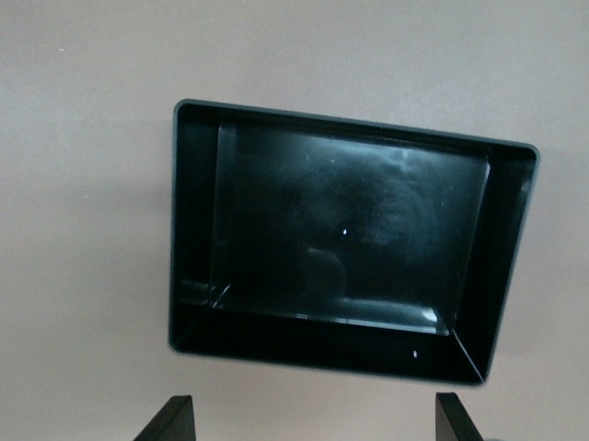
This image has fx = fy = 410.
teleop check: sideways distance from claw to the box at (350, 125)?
right 2.1 cm
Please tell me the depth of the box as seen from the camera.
approx. 36.9 cm
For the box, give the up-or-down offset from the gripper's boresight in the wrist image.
up 14.8 cm
